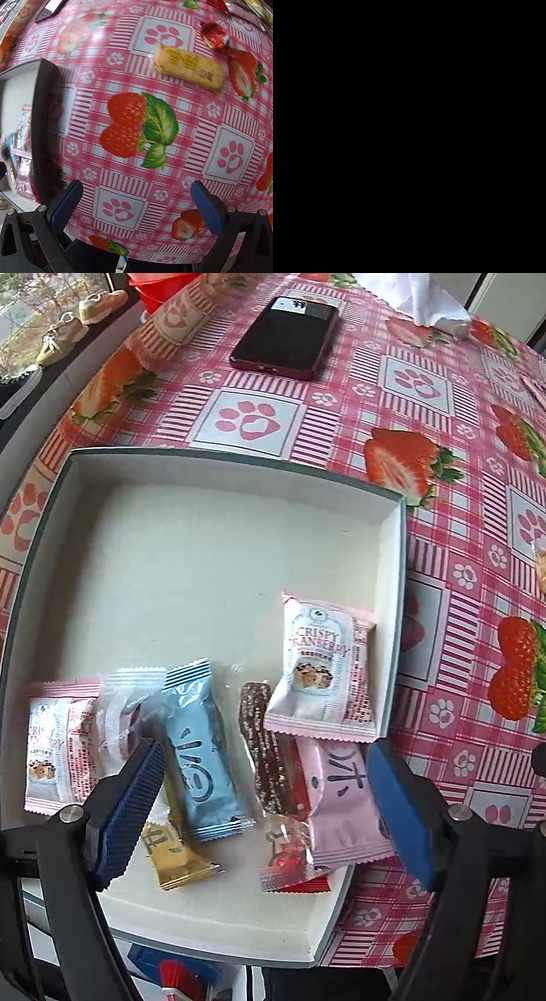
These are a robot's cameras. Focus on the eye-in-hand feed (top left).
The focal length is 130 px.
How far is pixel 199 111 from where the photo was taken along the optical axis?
119mm

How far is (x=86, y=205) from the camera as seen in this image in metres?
0.153

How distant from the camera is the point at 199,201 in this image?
0.085 m

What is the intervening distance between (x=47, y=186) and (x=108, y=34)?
22.9 centimetres

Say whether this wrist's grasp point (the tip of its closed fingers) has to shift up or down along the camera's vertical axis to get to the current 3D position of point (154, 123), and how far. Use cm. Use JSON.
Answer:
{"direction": "up", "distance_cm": 5.6}

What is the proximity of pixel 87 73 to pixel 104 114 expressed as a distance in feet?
0.171

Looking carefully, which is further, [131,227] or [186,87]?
[131,227]

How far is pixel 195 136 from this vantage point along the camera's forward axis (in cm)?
12.3

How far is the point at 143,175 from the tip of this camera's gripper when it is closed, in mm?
11

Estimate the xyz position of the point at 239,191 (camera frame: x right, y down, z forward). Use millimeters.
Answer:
(143, 72, 124)

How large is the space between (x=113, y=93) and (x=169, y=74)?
6.0 cm

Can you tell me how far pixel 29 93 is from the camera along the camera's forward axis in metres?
0.118

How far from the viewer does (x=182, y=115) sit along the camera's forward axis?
0.399 feet

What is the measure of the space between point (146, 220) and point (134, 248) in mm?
82

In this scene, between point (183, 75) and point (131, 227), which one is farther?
point (131, 227)

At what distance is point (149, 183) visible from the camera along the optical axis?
0.449 feet

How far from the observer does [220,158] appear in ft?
0.400

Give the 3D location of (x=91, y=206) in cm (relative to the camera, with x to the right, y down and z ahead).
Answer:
(-6.3, 9.6, 15.2)

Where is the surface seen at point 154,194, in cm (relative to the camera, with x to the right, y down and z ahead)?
(2.1, 6.7, 13.8)

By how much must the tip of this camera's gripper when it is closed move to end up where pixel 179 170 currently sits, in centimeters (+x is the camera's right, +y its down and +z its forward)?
(4.5, -0.8, 0.3)

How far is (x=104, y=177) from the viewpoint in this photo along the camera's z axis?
14.2cm

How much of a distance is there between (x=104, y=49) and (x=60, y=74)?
64 mm

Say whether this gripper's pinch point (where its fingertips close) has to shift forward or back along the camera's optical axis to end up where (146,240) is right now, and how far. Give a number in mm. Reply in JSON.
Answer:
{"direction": "forward", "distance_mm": 26}

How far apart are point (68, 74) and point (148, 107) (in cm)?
10.5

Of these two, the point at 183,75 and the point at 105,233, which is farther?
the point at 105,233
